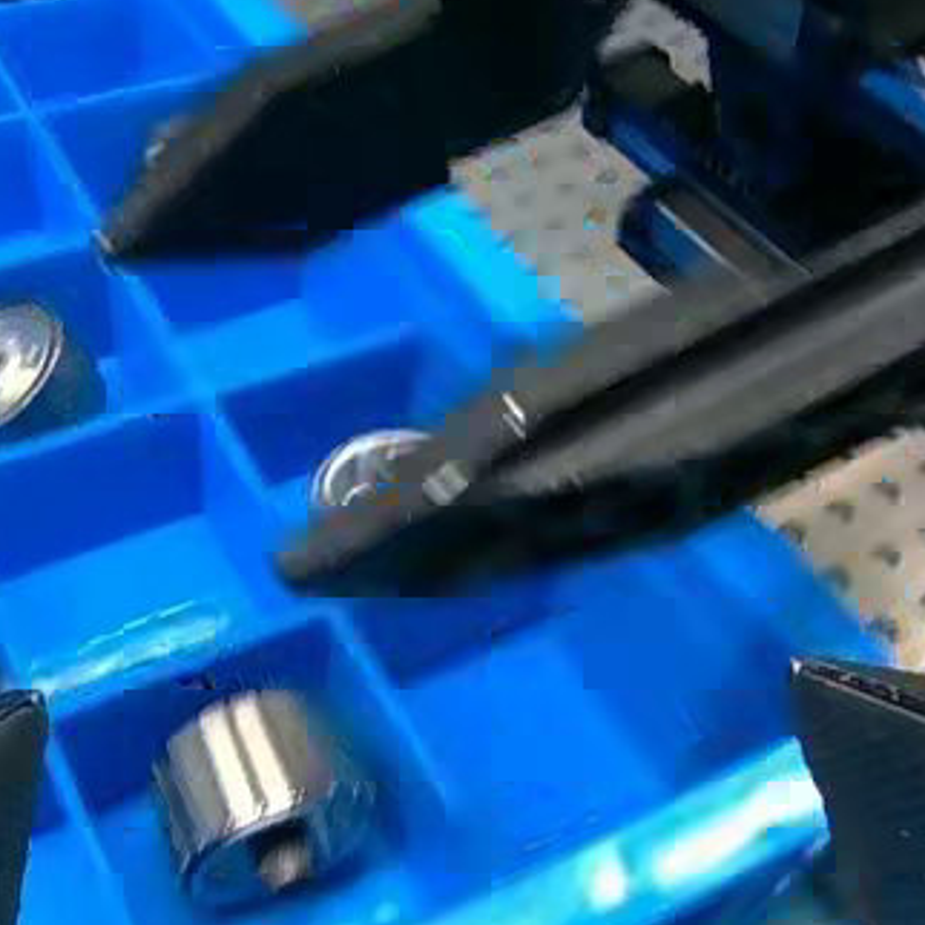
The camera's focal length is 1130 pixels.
true width of the metal roller - 3.7 cm
distance from camera to the metal roller - 19.7 cm
